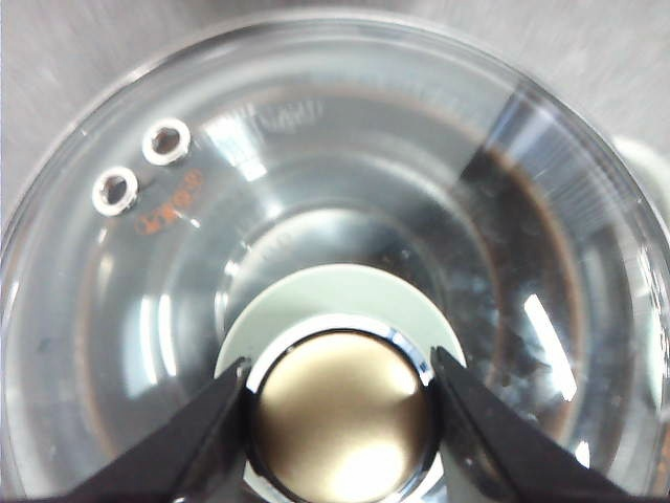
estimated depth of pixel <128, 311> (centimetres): 22.0
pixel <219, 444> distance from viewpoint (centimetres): 7.9
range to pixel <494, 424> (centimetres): 7.7
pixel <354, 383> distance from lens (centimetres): 9.3
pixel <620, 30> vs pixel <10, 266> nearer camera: pixel <10, 266>
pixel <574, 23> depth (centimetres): 33.0
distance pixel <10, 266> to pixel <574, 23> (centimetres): 35.9
